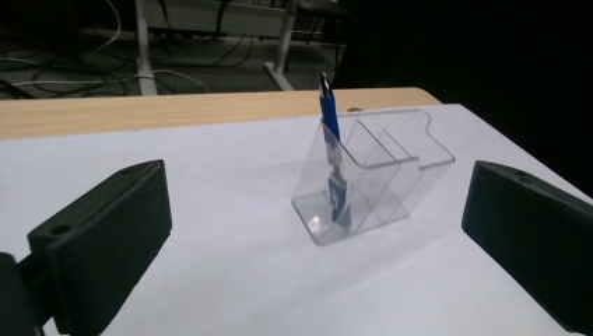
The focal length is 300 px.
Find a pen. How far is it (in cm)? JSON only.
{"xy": [336, 184], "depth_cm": 24.2}
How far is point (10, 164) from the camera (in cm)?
25.9
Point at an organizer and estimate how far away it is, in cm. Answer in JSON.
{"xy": [375, 185], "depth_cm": 24.4}
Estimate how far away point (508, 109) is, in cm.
112.6
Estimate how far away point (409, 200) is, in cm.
29.3
